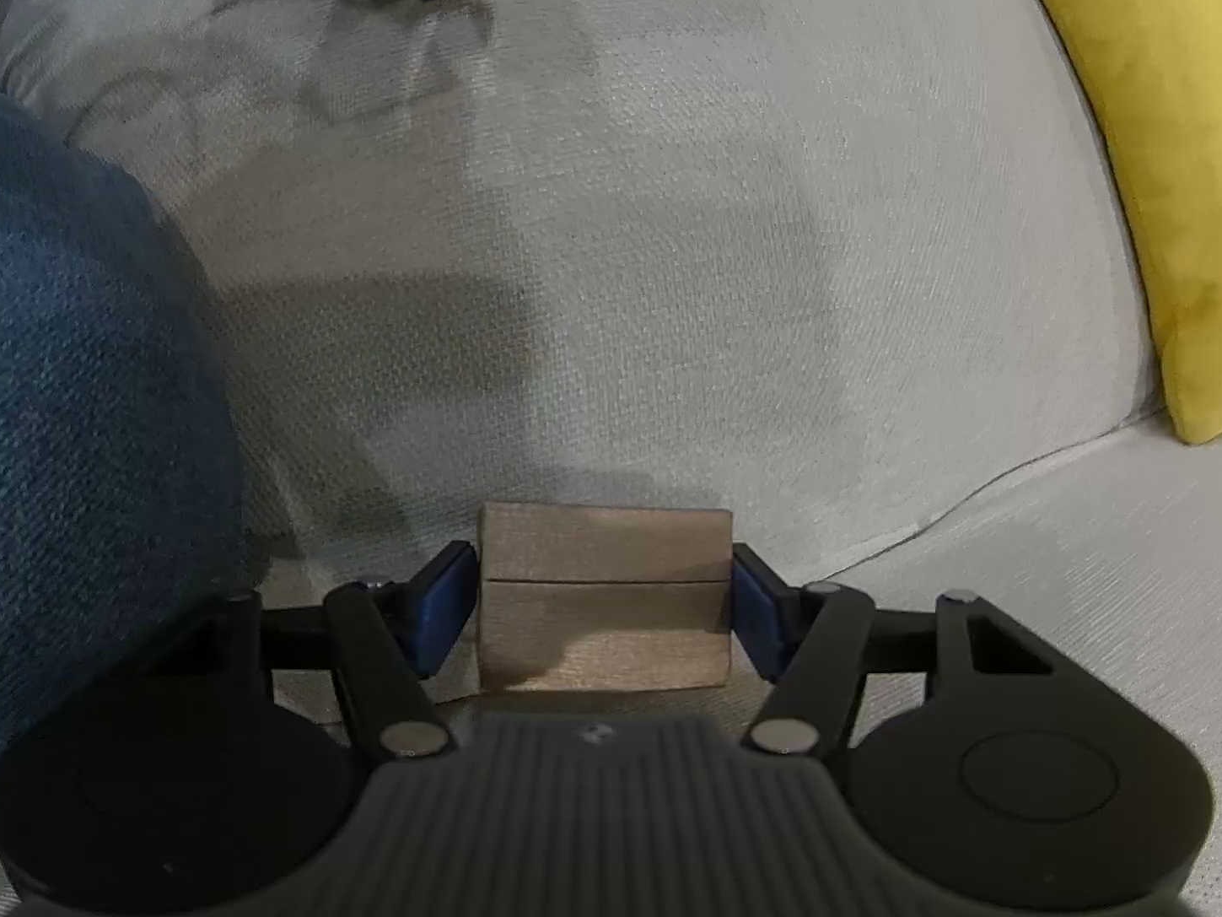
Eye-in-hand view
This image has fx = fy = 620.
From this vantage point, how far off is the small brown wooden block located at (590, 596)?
About 12.3 cm.
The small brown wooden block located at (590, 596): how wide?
About 5.1 cm.
